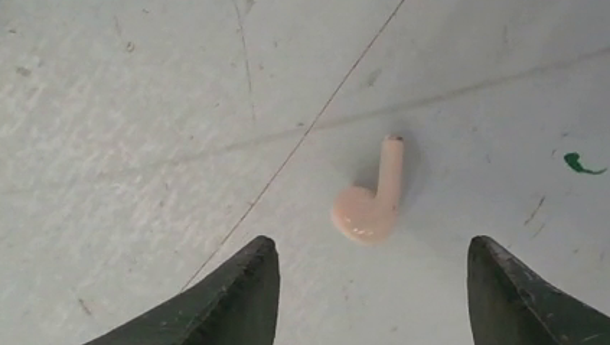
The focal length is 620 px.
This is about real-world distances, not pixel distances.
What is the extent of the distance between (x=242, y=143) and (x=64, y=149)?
2.14 inches

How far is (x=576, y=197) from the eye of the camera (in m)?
0.173

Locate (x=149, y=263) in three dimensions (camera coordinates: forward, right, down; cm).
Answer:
(20.1, -4.8, 2.8)

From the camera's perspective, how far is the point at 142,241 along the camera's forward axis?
0.652 feet

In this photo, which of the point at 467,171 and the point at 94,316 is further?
the point at 94,316

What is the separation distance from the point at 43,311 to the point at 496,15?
0.169 m

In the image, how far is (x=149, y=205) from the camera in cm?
19.5

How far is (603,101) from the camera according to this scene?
0.165 m

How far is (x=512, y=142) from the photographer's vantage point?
172 mm

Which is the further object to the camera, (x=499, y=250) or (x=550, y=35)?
(x=550, y=35)

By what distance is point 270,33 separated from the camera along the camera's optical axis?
0.174 metres

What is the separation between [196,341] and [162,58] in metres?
0.111

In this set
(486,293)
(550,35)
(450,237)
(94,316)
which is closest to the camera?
(486,293)

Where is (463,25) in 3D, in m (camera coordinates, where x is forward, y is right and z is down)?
(0.165, 0.043, -0.040)

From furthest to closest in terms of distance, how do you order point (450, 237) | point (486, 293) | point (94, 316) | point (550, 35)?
point (94, 316), point (450, 237), point (550, 35), point (486, 293)

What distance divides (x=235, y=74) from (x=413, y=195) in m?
0.062

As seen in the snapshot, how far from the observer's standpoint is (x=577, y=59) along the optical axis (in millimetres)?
163

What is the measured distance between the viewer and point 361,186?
0.600 feet

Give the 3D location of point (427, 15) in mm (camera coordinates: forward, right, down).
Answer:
(166, 33, -43)

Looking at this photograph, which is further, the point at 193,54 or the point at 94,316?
the point at 94,316

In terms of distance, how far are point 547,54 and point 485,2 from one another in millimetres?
22

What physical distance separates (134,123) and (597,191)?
13.6cm

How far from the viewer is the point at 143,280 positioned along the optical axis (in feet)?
0.665
